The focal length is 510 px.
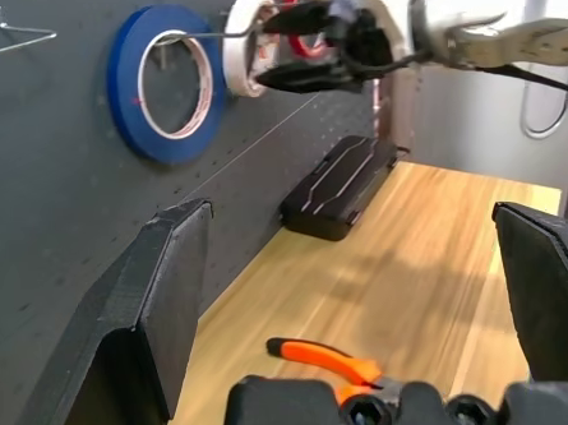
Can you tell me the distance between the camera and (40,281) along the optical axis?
0.326 meters

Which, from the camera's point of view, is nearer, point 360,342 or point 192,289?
point 192,289

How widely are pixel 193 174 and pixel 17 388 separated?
19.9 cm

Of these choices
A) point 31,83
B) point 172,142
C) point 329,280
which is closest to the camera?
point 31,83

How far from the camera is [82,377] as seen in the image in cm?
7.8

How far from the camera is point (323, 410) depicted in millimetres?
62

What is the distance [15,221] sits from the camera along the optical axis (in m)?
0.305

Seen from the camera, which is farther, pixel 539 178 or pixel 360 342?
pixel 539 178

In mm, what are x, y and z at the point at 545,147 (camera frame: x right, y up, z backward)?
(569, 142, -1051)

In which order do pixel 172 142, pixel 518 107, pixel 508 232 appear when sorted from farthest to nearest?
pixel 518 107
pixel 172 142
pixel 508 232

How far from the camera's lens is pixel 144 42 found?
0.349 meters

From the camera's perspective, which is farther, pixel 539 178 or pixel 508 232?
pixel 539 178

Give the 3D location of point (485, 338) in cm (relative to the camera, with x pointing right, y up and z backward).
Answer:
(17.4, -10.9, -42.7)

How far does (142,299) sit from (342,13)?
0.262 meters

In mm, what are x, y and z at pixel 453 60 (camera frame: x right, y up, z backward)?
(113, 101, -324)

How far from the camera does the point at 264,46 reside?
17.76 inches

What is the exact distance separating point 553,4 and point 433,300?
0.925 ft

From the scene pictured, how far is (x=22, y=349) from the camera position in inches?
12.75

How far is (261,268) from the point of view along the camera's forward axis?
533mm

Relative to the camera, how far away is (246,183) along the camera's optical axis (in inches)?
19.85

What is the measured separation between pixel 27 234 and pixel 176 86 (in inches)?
6.10

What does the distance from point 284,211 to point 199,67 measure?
21.3cm

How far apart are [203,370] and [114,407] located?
359 mm
